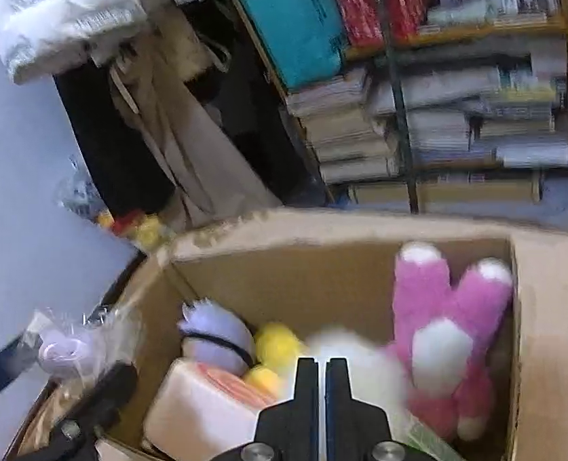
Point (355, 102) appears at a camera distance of 91.7 cm.
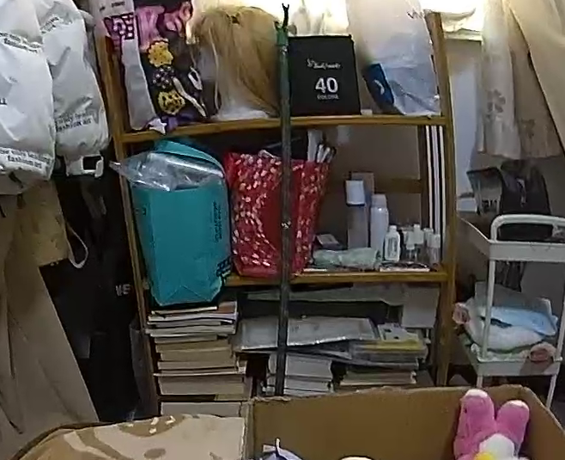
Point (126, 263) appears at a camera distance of 119.1 cm.
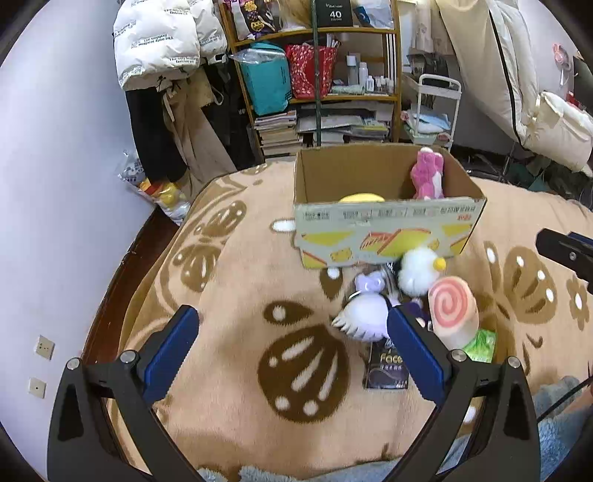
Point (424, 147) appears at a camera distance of 28.0 cm.
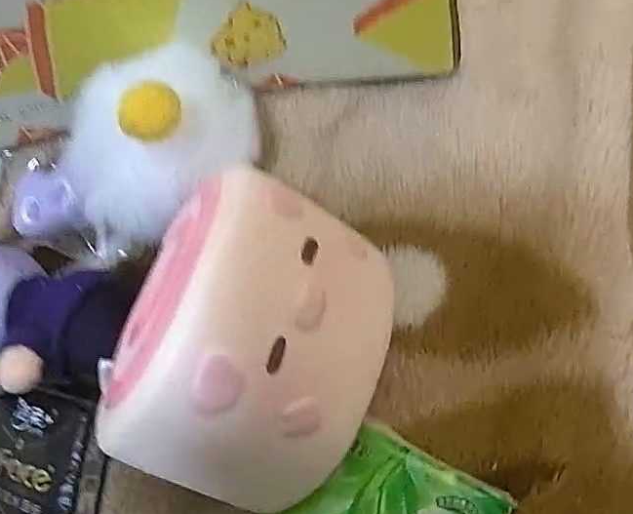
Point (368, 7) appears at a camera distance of 17.0 cm.
